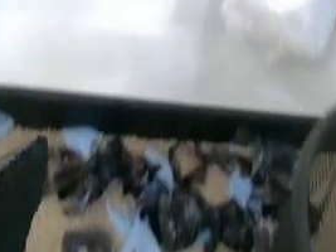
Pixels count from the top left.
> Given 1200 mm, is the spot at pixel (234, 42) nearer the camera than that? (yes/no)
Yes
> What distance is the spot at pixel (229, 64) from the camera at?
554 mm
> The spot at pixel (55, 43) to the spot at pixel (234, 42), how far?
226 mm
> Estimate the distance from the camera to the spot at pixel (139, 218).
487 mm
> Please compute the straight-line distance between the spot at pixel (154, 221) and the spot at pixel (71, 96).
167 mm
> the depth at the spot at pixel (123, 197)?
523 mm
> What's the depth of the spot at pixel (55, 43) in this frame?
499 mm
